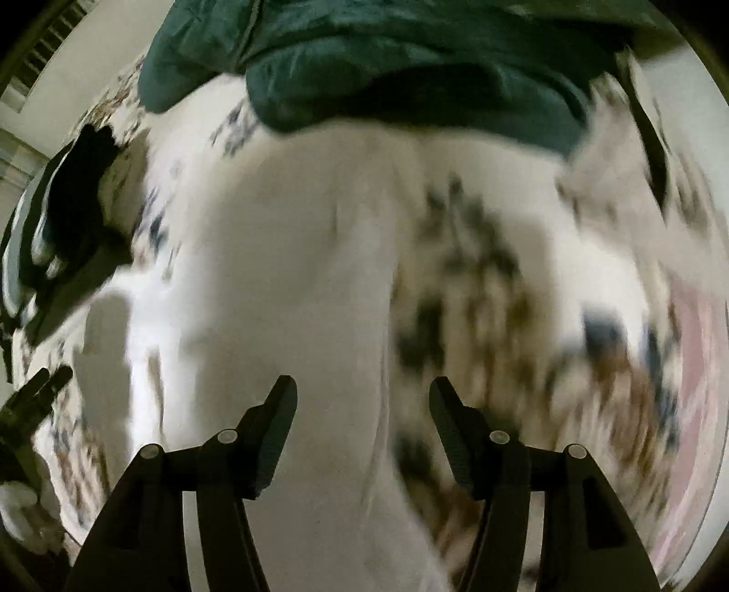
**Question:** What's the camera depth reading for pixel (126, 394) in millimeters?
**Answer:** About 166 mm

